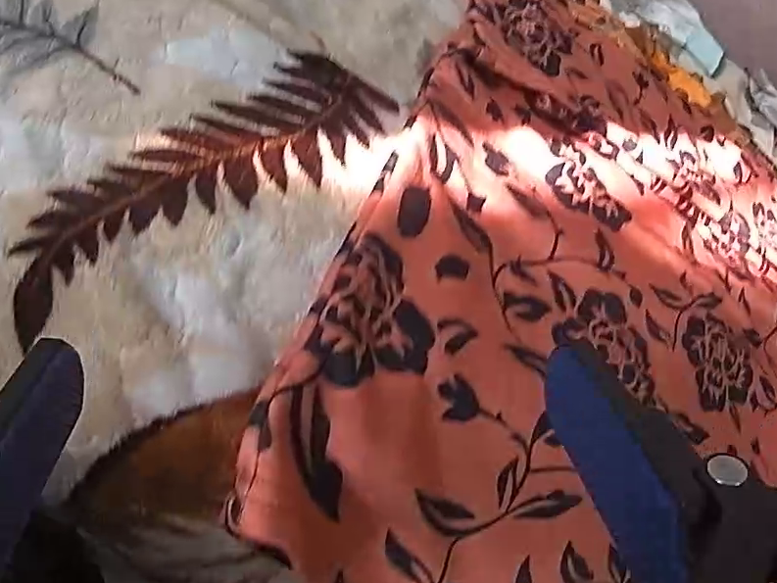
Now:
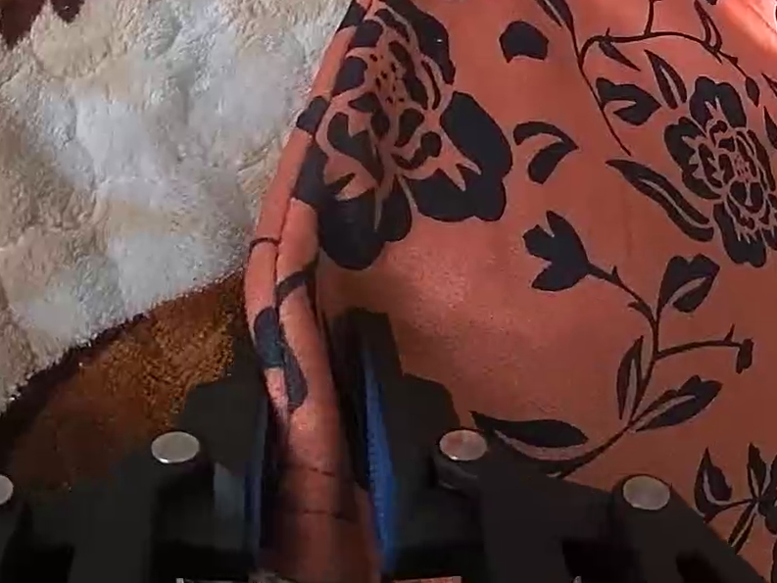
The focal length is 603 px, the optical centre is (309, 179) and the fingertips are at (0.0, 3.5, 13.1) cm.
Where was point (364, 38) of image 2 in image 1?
[352, 260]
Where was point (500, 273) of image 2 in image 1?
[421, 405]
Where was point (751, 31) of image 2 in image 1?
[647, 250]
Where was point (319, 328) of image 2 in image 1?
[293, 419]
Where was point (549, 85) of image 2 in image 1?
[466, 296]
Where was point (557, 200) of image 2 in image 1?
[461, 367]
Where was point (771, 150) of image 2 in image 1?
[650, 340]
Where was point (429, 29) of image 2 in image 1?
[391, 257]
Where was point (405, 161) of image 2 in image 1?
[372, 333]
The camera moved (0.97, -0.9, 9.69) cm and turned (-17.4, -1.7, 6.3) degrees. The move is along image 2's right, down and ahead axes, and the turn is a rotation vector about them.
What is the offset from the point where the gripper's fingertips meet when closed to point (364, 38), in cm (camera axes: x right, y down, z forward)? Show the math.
In image 1: (352, 260)
Lens distortion: too large to triangulate
Depth by eye ≈ 14.0 cm
Right of the camera = (x - centre x) · depth / focal length = (364 - 309) · 14.0 / 603 = 1.3 cm
Down from the camera = (y - centre y) · depth / focal length = (38 - 179) · 14.0 / 603 = -3.3 cm
Offset = (right, down, depth) - fingertips = (1.3, -3.3, 14.0) - (0.0, 3.5, 13.1) = (1.3, -6.8, 0.9) cm
Would closing now pinch that exact spot? no
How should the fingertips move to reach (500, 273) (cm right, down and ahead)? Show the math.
In image 1: (421, 405)
Lens distortion: too large to triangulate
Depth by eye ≈ 13.6 cm
Right of the camera ≈ 4.5 cm
Down from the camera ≈ 2.2 cm
Offset = (right, down, depth) - fingertips = (4.5, 2.2, 13.6) - (0.0, 3.5, 13.1) = (4.5, -1.3, 0.5) cm
Would closing now pinch that exact spot? maybe
